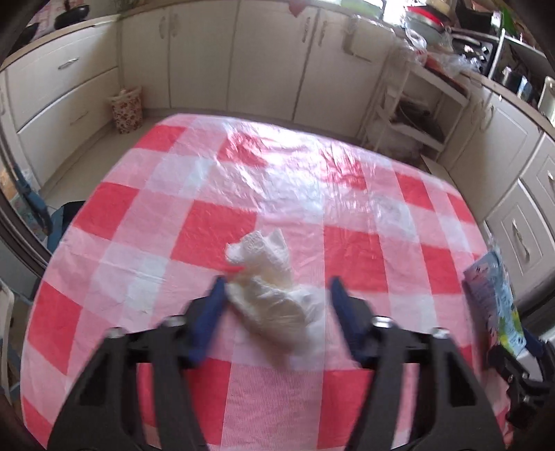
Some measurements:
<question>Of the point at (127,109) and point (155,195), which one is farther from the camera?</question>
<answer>the point at (127,109)</answer>
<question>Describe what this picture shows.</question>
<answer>A gripper's dark, blurry fingers reach toward a crumpled white wad on a red-and-white checked surface, with white cabinets behind it.</answer>
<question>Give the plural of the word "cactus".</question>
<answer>Cacti or cactuses</answer>
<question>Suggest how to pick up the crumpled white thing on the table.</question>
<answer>Pinch it gently from above.</answer>
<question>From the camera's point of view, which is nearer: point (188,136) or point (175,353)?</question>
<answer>point (175,353)</answer>
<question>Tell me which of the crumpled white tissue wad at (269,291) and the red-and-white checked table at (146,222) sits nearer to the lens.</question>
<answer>the crumpled white tissue wad</answer>
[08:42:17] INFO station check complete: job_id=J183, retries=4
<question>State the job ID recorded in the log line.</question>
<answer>The job ID is J183.</answer>
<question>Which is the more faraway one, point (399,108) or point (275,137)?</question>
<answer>point (399,108)</answer>
